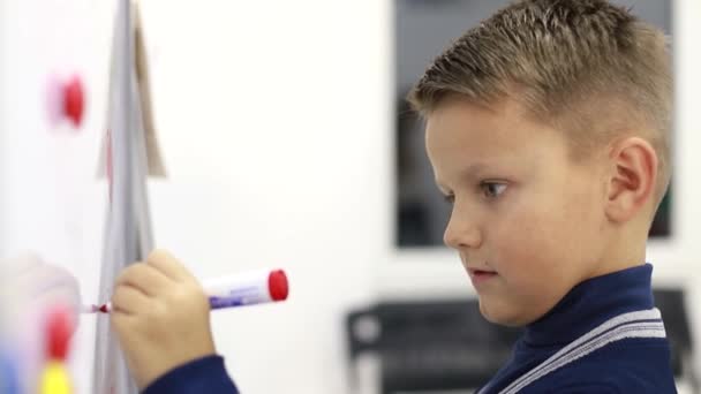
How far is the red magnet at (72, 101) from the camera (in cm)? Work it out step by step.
Edges: (75, 75), (75, 126)
Real size ≈ 3.1 cm
Size in pixels = 126 - 75 = 51 px
Focal length ≈ 2090 px
Depth = focal length × real size / size in pixels = 2090 × 3.1 / 51 = 127.0 cm
